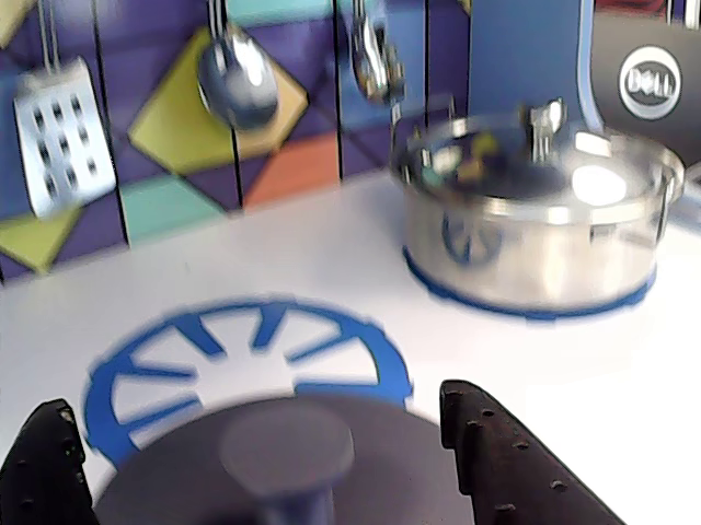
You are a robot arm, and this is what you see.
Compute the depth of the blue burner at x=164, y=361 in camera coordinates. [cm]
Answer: 22.6
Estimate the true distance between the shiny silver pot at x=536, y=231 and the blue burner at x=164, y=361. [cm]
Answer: 12.6
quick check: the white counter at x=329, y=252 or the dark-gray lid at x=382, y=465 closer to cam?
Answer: dark-gray lid
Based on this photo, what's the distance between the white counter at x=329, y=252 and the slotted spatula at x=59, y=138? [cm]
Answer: 11.4
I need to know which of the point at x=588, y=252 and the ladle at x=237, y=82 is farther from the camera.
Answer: ladle at x=237, y=82
